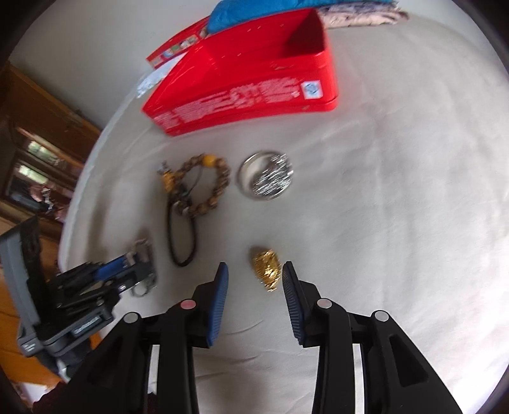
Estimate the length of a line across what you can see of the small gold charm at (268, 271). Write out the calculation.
Actual size: about 2.8 cm
Edges: (260, 252), (276, 287)
Size in the image = sqrt((276 - 260)^2 + (287 - 252)^2) = 38 px
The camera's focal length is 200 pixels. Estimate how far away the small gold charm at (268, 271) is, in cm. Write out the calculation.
Distance = focal length * actual size / size in the image = 200 * 2.8 / 38 = 14.7 cm
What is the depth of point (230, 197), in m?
0.179
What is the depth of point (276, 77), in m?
0.143
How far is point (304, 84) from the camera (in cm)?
14.4
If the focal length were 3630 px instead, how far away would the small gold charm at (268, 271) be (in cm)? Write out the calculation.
Distance = focal length * actual size / size in the image = 3630 * 2.8 / 38 = 267.5 cm
